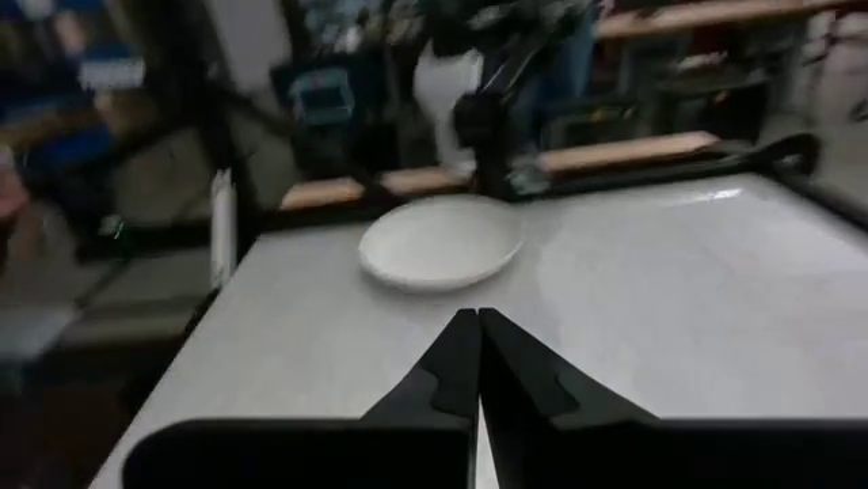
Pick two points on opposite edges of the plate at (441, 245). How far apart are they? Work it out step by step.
Actual size ≈ 19.2 cm
Edges: (358, 252), (523, 236)
Size in pixels = √((523 - 358)² + (252 - 236)²) = 166 px
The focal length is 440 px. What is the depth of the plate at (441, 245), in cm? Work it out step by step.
Distance = focal length · actual size / size in pixels = 440 · 19.2 / 166 = 50.9 cm
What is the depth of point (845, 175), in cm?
218.5
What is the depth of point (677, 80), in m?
2.287
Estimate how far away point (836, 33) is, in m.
3.160
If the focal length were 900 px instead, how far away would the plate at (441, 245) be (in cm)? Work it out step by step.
Distance = focal length · actual size / size in pixels = 900 · 19.2 / 166 = 104.1 cm
